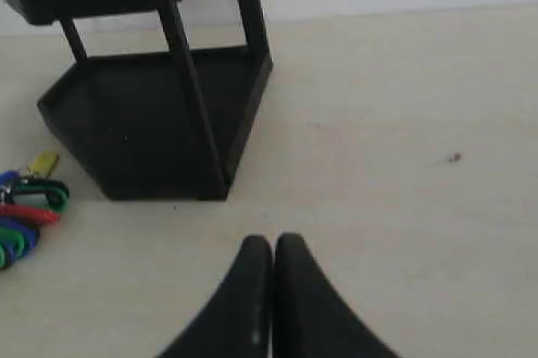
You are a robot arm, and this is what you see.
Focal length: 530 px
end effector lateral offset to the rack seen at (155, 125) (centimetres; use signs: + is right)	-11.0
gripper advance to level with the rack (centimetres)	38.2
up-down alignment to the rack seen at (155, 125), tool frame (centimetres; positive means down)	10.2
